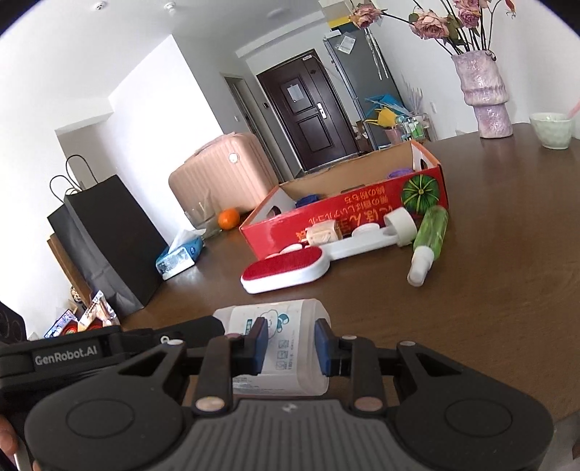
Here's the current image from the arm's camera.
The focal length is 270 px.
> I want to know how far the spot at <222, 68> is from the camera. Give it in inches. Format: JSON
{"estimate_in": 117.6}
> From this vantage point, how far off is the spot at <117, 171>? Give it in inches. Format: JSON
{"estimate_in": 124.3}
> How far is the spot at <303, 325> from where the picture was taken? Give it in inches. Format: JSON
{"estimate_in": 5.1}
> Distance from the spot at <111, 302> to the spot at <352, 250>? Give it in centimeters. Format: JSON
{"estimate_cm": 56.8}
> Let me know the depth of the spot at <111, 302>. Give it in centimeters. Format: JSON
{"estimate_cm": 54.7}
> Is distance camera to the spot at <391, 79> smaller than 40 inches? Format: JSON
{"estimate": false}
